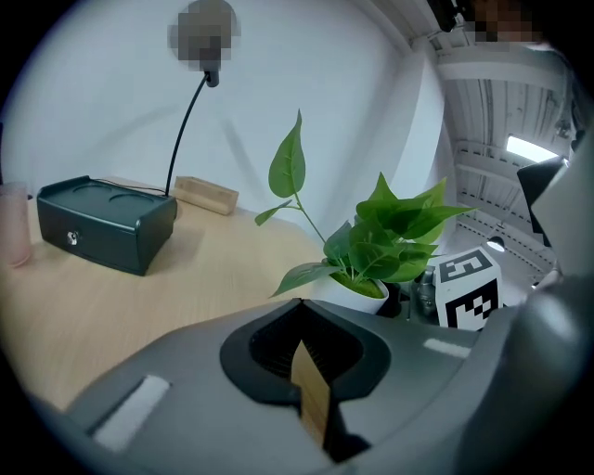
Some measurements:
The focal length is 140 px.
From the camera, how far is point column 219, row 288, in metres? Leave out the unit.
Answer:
0.186
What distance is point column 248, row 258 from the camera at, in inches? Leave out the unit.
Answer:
11.6
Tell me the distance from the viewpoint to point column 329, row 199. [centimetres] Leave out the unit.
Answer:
84.4
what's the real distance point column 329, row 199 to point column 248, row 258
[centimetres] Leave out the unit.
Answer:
67.9
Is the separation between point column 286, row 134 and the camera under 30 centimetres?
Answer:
No.
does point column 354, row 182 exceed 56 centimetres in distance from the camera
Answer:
Yes.
